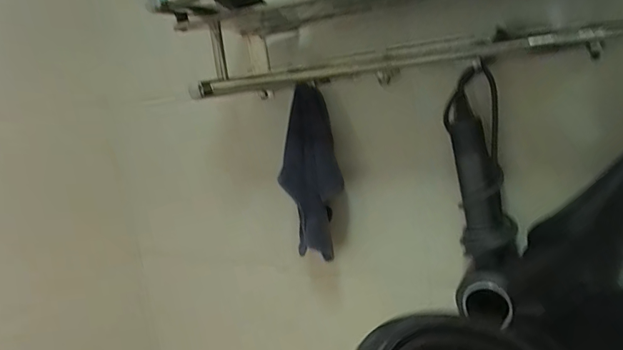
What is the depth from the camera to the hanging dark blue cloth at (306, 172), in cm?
63.7
